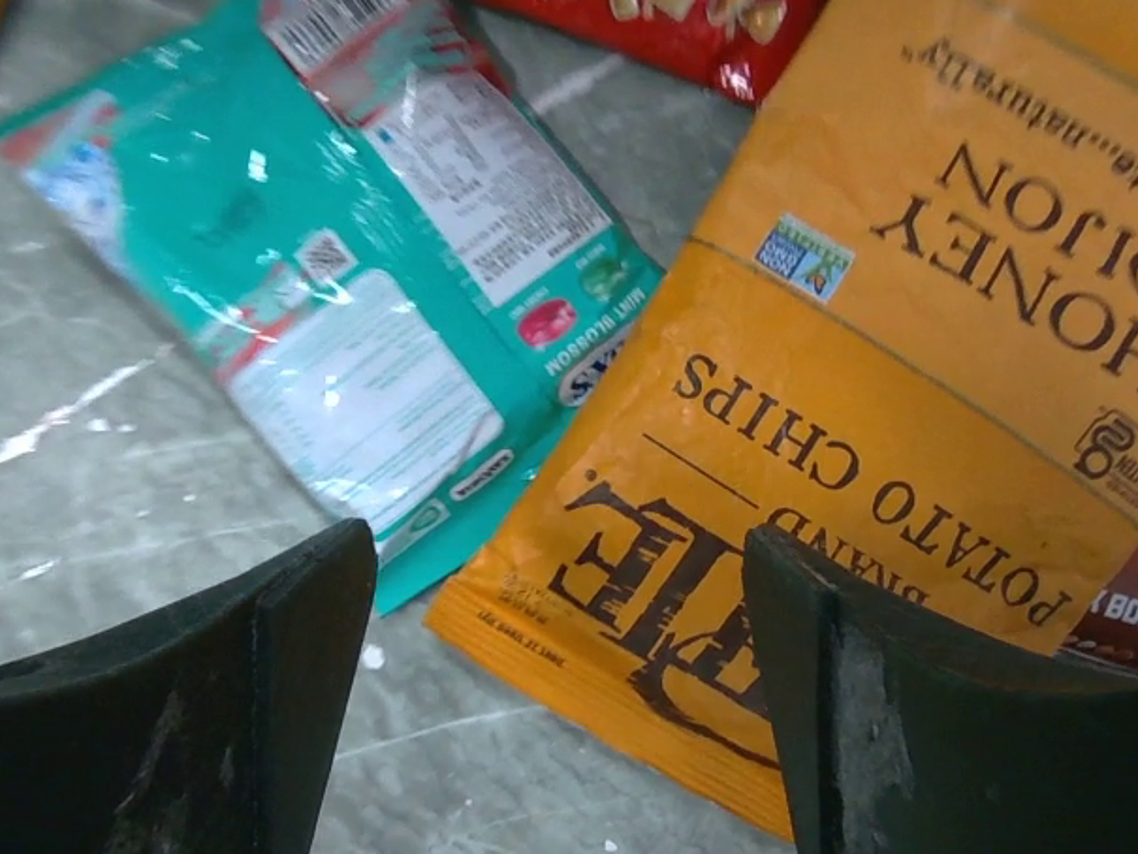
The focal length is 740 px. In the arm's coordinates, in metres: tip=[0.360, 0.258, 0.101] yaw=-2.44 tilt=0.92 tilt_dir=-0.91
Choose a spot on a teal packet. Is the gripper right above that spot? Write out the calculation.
Teal packet: pixel (407, 286)
Where the gripper would land: (561, 513)
Gap right in the picture ≈ -0.043 m
Gap up in the picture ≈ 0.062 m
Picture right, in the arm's axes = (cos(yaw), sin(yaw)) = (cos(-2.44), sin(-2.44)) = (-0.764, -0.645)
Picture up, in the arm's axes = (-sin(yaw), cos(yaw)) = (0.645, -0.764)
Move = gap right * picture right + gap up * picture up = -0.043 * (-0.764, -0.645) + 0.062 * (0.645, -0.764) = (0.073, -0.020) m
Target = tip + move = (0.360, 0.258) + (0.073, -0.020) = (0.433, 0.238) m
Length of the move = sqrt(0.073^2 + (-0.020)^2) = 0.076 m
Lined up (within 0.02 m)? 0.076 >= 0.02, so no
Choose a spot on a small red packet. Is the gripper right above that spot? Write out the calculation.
Small red packet: pixel (728, 46)
Where the gripper would land: (561, 513)
Gap right in the picture ≈ 0.052 m
Gap up in the picture ≈ 0.146 m
Picture right, in the arm's axes = (cos(yaw), sin(yaw)) = (cos(-2.44), sin(-2.44)) = (-0.764, -0.645)
Picture up, in the arm's axes = (-sin(yaw), cos(yaw)) = (0.645, -0.764)
Move = gap right * picture right + gap up * picture up = 0.052 * (-0.764, -0.645) + 0.146 * (0.645, -0.764) = (0.054, -0.145) m
Target = tip + move = (0.360, 0.258) + (0.054, -0.145) = (0.414, 0.113) m
Length of the move = sqrt(0.054^2 + (-0.145)^2) = 0.155 m
Lined up (within 0.02 m)? 0.155 >= 0.02, so no
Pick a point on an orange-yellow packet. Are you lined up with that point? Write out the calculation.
Orange-yellow packet: pixel (900, 356)
Where the gripper would land: (561, 513)
Gap right in the picture ≈ 0.093 m
Gap up in the picture ≈ 0.045 m
Picture right, in the arm's axes = (cos(yaw), sin(yaw)) = (cos(-2.44), sin(-2.44)) = (-0.764, -0.645)
Picture up, in the arm's axes = (-sin(yaw), cos(yaw)) = (0.645, -0.764)
Move = gap right * picture right + gap up * picture up = 0.093 * (-0.764, -0.645) + 0.045 * (0.645, -0.764) = (-0.042, -0.094) m
Target = tip + move = (0.360, 0.258) + (-0.042, -0.094) = (0.318, 0.164) m
Length of the move = sqrt((-0.042)^2 + (-0.094)^2) = 0.103 m
Lined up (within 0.02 m)? 0.103 >= 0.02, so no
